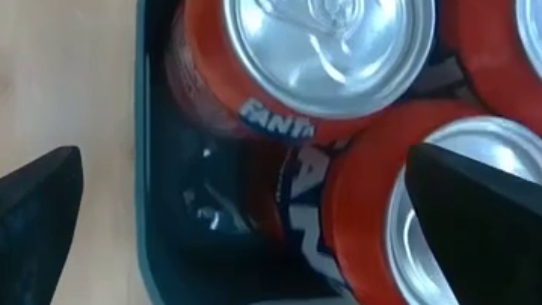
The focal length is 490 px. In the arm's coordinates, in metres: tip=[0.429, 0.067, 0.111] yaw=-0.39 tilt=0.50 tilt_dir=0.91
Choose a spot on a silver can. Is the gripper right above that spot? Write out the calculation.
Silver can: pixel (492, 141)
Spot straight below the gripper: (197, 160)
Offset right in the picture ~ 0.061 m
Offset up in the picture ~ 0.007 m
Picture right, in the arm's axes = (cos(yaw), sin(yaw)) = (cos(-0.39), sin(-0.39)) = (0.925, -0.380)
Picture up, in the arm's axes = (-sin(yaw), cos(yaw)) = (0.380, 0.925)
Move = offset right * picture right + offset up * picture up = 0.061 * (0.925, -0.380) + 0.007 * (0.380, 0.925) = (0.059, -0.017) m
New position = tip + move = (0.429, 0.067) + (0.059, -0.017) = (0.488, 0.050) m
Length of the move = sqrt(0.059**2 + (-0.017)**2) = 0.061 m
Lined up (within 0.02 m)? 0.061 >= 0.02, so no
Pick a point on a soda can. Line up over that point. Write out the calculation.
Soda can: pixel (298, 50)
Spot straight below the gripper: (197, 160)
Offset right in the picture ~ 0.009 m
Offset up in the picture ~ 0.028 m
Picture right, in the arm's axes = (cos(yaw), sin(yaw)) = (cos(-0.39), sin(-0.39)) = (0.925, -0.380)
Picture up, in the arm's axes = (-sin(yaw), cos(yaw)) = (0.380, 0.925)
Move = offset right * picture right + offset up * picture up = 0.009 * (0.925, -0.380) + 0.028 * (0.380, 0.925) = (0.019, 0.022) m
New position = tip + move = (0.429, 0.067) + (0.019, 0.022) = (0.448, 0.089) m
Length of the move = sqrt(0.019**2 + 0.022**2) = 0.029 m
Lined up already (within 0.02 m)? 0.029 >= 0.02, so no
